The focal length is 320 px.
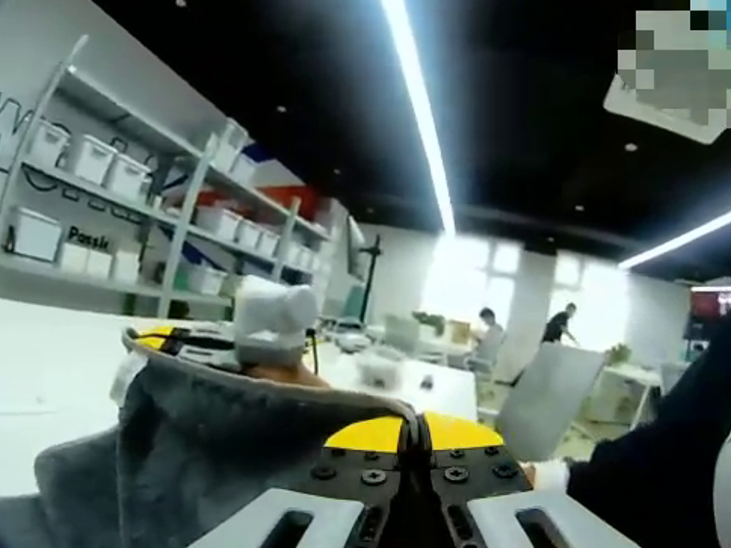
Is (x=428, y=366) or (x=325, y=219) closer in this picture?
(x=428, y=366)

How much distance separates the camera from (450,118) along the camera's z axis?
267.1cm

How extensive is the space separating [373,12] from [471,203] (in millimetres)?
3234

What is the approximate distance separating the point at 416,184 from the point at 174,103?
3.163 m

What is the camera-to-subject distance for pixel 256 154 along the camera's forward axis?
376.3 centimetres

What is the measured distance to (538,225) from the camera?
436.5 cm

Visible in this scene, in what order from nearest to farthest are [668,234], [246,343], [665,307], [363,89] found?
[246,343], [363,89], [668,234], [665,307]

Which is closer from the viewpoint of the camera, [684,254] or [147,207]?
[147,207]

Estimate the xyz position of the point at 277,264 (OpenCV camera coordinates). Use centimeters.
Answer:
(-101.0, -10.2, 356.3)

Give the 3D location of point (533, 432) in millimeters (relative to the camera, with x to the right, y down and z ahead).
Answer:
(487, 482, 778)

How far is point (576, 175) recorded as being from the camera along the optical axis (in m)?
2.806

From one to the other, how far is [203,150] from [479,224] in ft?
14.028

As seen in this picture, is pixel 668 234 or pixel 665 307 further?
pixel 665 307

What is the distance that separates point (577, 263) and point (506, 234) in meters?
1.483

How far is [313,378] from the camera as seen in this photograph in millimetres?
292

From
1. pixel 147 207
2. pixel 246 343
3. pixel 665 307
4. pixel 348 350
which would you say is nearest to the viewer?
pixel 246 343

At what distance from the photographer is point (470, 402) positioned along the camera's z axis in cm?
98.6

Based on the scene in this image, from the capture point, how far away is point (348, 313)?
2.096m

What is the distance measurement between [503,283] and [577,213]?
78.00 inches

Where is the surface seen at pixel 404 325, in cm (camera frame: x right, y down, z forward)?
(36.4, 49.2, 303.5)

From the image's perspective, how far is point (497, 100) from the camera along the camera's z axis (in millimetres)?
2207

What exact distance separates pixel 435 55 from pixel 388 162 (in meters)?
1.838

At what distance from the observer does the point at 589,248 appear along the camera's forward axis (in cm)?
453.8
